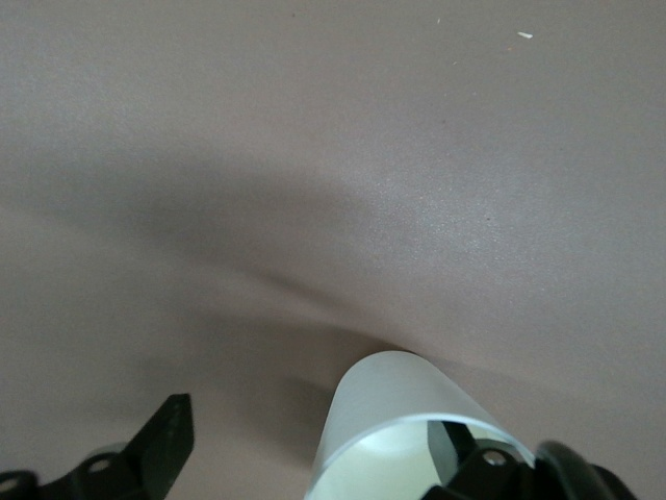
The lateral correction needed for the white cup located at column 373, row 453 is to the right.
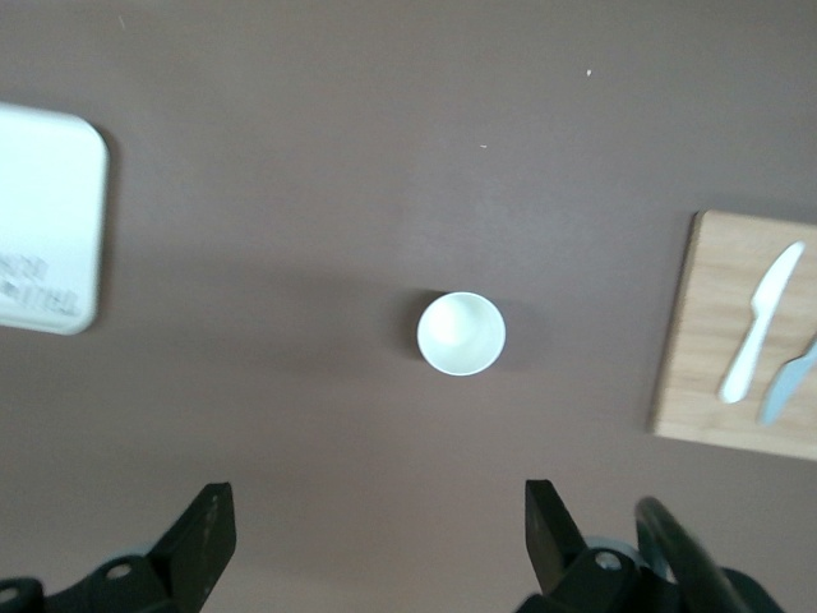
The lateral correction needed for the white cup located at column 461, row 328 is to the right.
